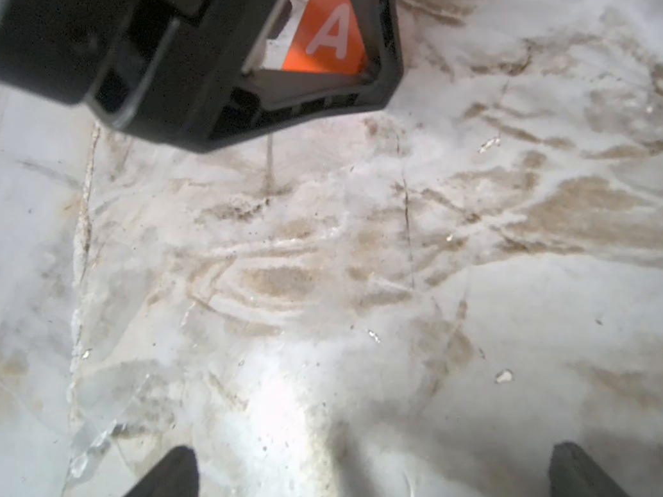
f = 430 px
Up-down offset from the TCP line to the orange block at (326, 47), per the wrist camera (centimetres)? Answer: Up 7.1 cm.
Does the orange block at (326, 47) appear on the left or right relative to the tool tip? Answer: Left.
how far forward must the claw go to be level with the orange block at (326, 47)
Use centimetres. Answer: 9.9 cm.
